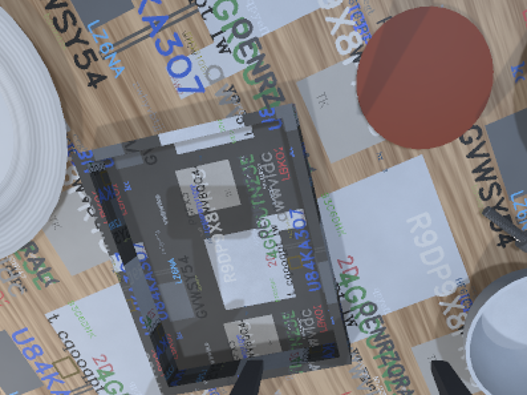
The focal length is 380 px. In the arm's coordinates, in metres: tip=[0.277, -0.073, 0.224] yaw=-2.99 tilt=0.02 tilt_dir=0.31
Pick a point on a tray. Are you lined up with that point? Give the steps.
Tray: pixel (219, 249)
Going straight down, the gripper lands at: (340, 251)
Gap right in the image ≈ -0.093 m
Gap up in the image ≈ 0.001 m
Image right, in the arm's axes = (cos(yaw), sin(yaw)) = (cos(-2.99), sin(-2.99)) = (-0.989, -0.151)
Image up, in the arm's axes = (-sin(yaw), cos(yaw)) = (0.151, -0.989)
Move = gap right * image right + gap up * image up = -0.093 * (-0.989, -0.151) + 0.001 * (0.151, -0.989) = (0.092, 0.013) m
New position = tip + move = (0.277, -0.073) + (0.092, 0.013) = (0.369, -0.060) m
Distance to move = sqrt(0.092^2 + 0.013^2) = 0.093 m
Lined up (within 0.02 m)? 0.093 >= 0.02, so no
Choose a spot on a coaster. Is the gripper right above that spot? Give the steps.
Coaster: pixel (425, 77)
Going straight down, the gripper lands at: (340, 251)
Gap right in the image ≈ 0.056 m
Gap up in the image ≈ 0.127 m
Image right, in the arm's axes = (cos(yaw), sin(yaw)) = (cos(-2.99), sin(-2.99)) = (-0.989, -0.151)
Image up, in the arm's axes = (-sin(yaw), cos(yaw)) = (0.151, -0.989)
Move = gap right * image right + gap up * image up = 0.056 * (-0.989, -0.151) + 0.127 * (0.151, -0.989) = (-0.036, -0.134) m
New position = tip + move = (0.277, -0.073) + (-0.036, -0.134) = (0.241, -0.207) m
Distance to move = sqrt((-0.036)^2 + (-0.134)^2) = 0.139 m
Lined up (within 0.02 m)? 0.139 >= 0.02, so no
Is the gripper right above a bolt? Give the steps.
Bolt: pixel (519, 236)
Going straight down, the gripper lands at: (340, 251)
Gap right in the image ≈ 0.129 m
Gap up in the image ≈ 0.018 m
Image right, in the arm's axes = (cos(yaw), sin(yaw)) = (cos(-2.99), sin(-2.99)) = (-0.989, -0.151)
Image up, in the arm's axes = (-sin(yaw), cos(yaw)) = (0.151, -0.989)
Move = gap right * image right + gap up * image up = 0.129 * (-0.989, -0.151) + 0.018 * (0.151, -0.989) = (-0.125, -0.037) m
New position = tip + move = (0.277, -0.073) + (-0.125, -0.037) = (0.152, -0.110) m
Distance to move = sqrt((-0.125)^2 + (-0.037)^2) = 0.130 m
Lined up (within 0.02 m)? 0.130 >= 0.02, so no
